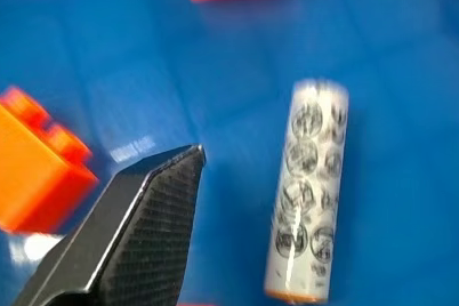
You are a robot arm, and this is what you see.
depth to the battery ... 10.2 cm.
physical length of the battery ... 5.1 cm.
the battery aperture needed ... 1.4 cm.
